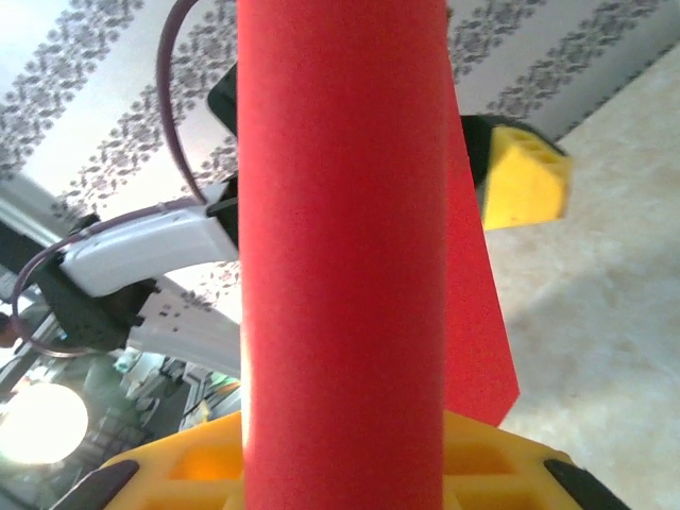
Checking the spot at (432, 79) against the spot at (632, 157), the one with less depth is the spot at (432, 79).
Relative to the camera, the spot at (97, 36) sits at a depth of 60.2 centimetres.
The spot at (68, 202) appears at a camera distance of 71.1 centimetres.
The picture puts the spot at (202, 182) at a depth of 70.3 centimetres.
